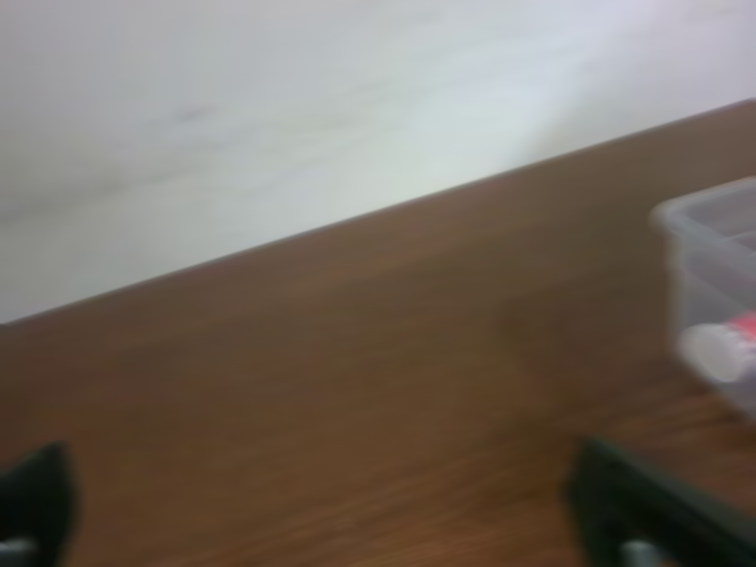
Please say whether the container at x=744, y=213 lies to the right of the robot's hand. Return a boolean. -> true
